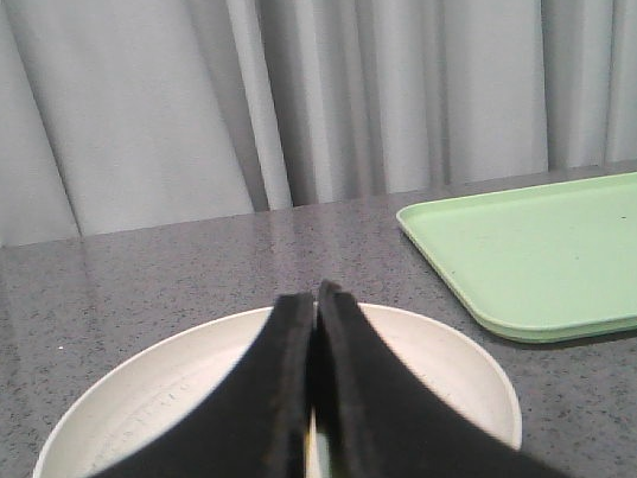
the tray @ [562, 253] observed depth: 0.443 m
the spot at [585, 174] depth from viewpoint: 0.658 m
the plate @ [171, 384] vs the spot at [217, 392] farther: The plate @ [171, 384]
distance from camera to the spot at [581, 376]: 0.303 m
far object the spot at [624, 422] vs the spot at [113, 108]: The spot at [113, 108]
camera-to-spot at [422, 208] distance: 0.567 m
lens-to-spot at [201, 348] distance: 0.341 m
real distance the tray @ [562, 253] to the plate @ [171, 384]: 0.298 m
